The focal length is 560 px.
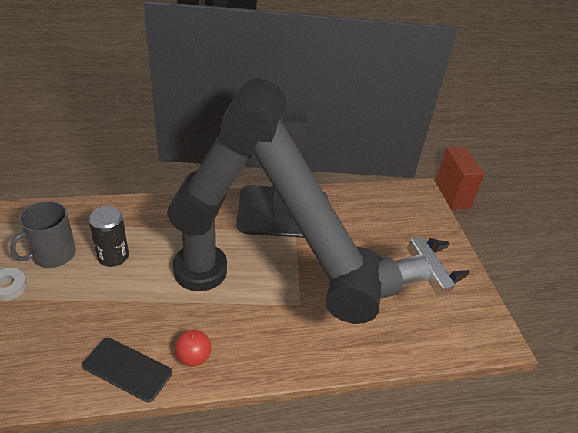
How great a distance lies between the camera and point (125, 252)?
1.187 metres

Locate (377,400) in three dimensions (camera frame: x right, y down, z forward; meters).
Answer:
(0.316, 0.656, 1.996)

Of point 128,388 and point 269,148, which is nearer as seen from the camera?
point 269,148

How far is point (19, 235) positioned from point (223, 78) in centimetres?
51.2

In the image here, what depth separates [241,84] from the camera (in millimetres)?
1122

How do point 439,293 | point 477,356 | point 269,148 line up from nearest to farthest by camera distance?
1. point 269,148
2. point 439,293
3. point 477,356

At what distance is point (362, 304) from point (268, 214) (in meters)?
0.505

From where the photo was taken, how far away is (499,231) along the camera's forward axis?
2.713m

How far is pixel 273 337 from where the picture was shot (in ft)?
3.590

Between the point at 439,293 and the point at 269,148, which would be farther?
the point at 439,293

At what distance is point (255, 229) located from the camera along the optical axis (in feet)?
4.253

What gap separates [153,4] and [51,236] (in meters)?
0.495

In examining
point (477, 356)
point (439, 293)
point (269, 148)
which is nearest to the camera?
point (269, 148)

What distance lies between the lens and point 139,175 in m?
2.801

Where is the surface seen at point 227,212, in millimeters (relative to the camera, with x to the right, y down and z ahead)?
(-148, -9, 1346)

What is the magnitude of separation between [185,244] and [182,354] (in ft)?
0.730

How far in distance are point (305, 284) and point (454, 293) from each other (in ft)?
1.065

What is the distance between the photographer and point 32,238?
111.8cm

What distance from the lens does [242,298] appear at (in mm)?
1157

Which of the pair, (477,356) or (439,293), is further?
(477,356)

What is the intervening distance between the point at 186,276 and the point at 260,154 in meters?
0.374

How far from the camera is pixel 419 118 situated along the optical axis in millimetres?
1173

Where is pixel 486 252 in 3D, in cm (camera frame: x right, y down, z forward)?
(91.5, 16.8, 259.5)
